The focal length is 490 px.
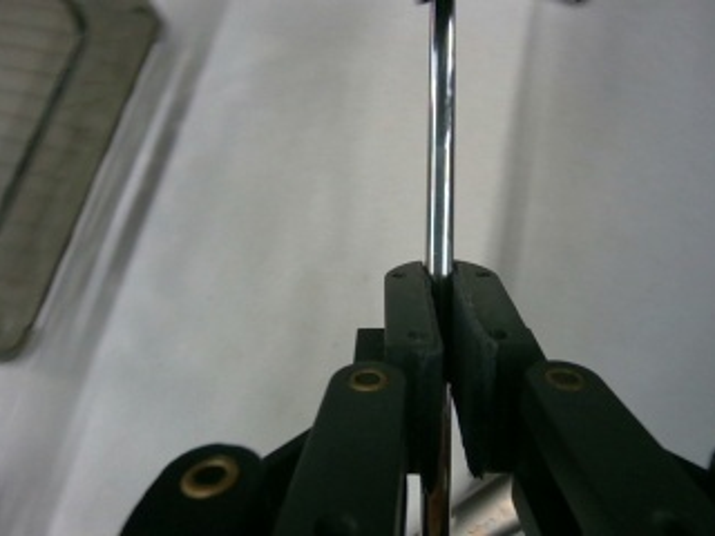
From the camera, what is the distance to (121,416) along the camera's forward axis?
0.549ft

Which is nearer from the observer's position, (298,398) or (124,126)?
(298,398)

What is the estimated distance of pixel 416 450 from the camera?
80 mm

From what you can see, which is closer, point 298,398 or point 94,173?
point 298,398

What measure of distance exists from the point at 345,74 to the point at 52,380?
152mm

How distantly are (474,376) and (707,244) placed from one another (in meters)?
0.125

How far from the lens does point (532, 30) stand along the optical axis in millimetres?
183

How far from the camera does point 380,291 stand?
0.165 m

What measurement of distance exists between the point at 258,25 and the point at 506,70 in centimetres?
10.2

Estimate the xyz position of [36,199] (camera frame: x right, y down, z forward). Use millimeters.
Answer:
(-105, -22, 168)

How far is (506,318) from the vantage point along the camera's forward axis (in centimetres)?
8.0

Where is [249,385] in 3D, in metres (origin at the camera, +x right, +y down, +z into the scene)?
(-0.035, 0.039, 0.164)

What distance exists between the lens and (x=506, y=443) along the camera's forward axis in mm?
76

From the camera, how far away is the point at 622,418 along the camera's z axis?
0.059m

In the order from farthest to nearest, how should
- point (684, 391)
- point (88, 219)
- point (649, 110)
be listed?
point (88, 219), point (649, 110), point (684, 391)

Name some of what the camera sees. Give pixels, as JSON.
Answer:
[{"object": "shiny metal rod", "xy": [439, 135]}, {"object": "mesh basket", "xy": [1, 168]}]

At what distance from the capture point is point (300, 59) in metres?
0.195
